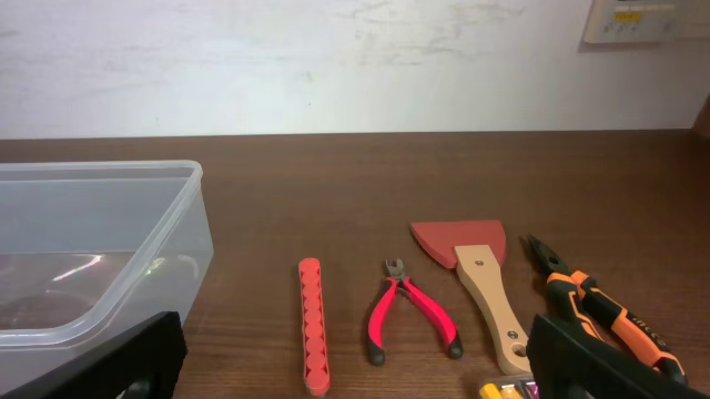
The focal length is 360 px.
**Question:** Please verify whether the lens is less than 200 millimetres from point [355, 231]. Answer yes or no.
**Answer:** no

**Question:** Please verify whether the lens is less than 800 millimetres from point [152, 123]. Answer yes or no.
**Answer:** yes

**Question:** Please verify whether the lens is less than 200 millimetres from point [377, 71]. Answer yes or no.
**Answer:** no

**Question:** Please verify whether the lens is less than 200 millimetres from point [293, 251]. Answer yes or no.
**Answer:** no

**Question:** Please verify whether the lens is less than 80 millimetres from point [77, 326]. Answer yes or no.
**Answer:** no

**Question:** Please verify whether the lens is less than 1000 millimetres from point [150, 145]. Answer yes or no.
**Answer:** yes

